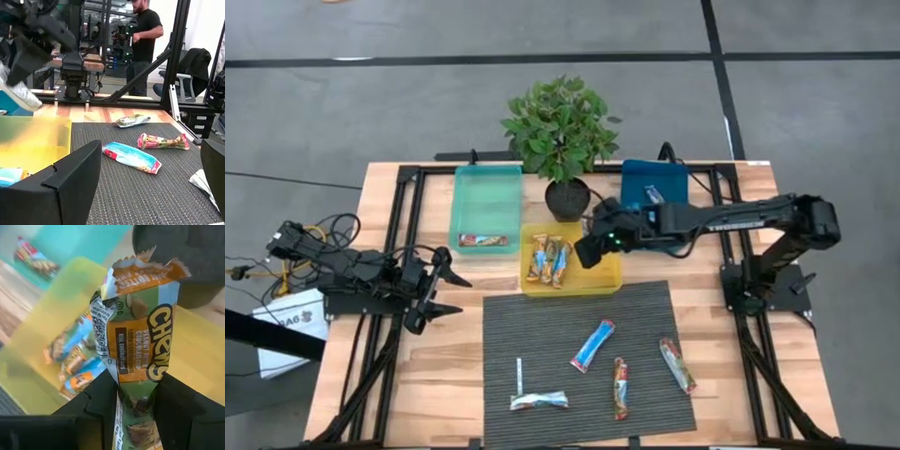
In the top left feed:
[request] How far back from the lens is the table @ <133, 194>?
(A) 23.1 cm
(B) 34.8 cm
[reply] (B)
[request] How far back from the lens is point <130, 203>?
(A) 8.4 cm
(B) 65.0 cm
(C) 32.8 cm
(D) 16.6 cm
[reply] (C)
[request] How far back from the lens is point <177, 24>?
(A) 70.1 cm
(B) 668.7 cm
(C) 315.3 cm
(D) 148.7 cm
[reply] (A)
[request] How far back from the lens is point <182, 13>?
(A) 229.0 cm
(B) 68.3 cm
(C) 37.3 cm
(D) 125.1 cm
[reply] (B)
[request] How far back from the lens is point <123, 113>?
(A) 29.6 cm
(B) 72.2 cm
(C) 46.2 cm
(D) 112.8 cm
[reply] (B)
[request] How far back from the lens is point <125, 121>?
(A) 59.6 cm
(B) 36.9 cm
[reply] (A)
